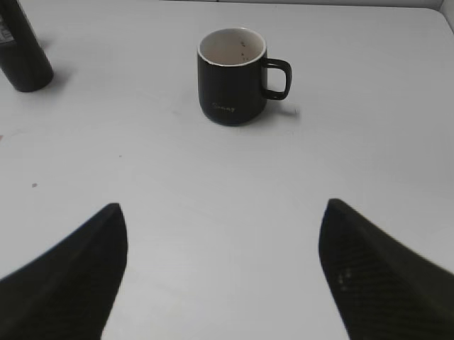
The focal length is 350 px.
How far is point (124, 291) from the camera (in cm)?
31.7
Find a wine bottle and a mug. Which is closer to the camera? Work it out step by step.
Wine bottle: at (25, 66), depth ≈ 45.6 cm
Mug: at (234, 97), depth ≈ 40.4 cm
Comparison: 40.4 < 45.6
Answer: mug
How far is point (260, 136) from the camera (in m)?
0.428
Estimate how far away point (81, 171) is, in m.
0.401
